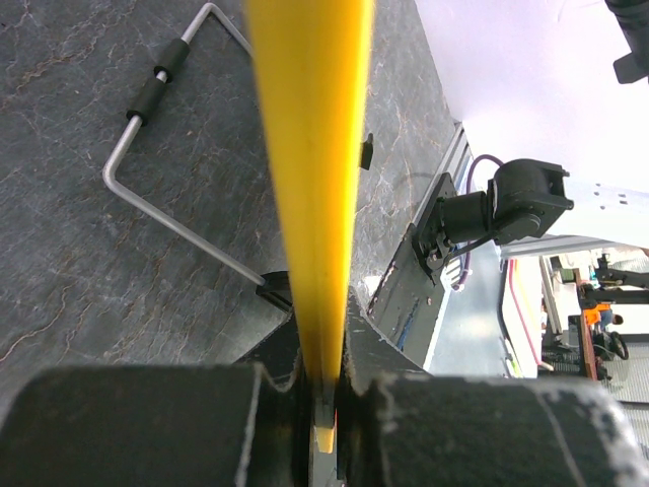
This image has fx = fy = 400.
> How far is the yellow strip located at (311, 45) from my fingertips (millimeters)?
approximately 119 millimeters
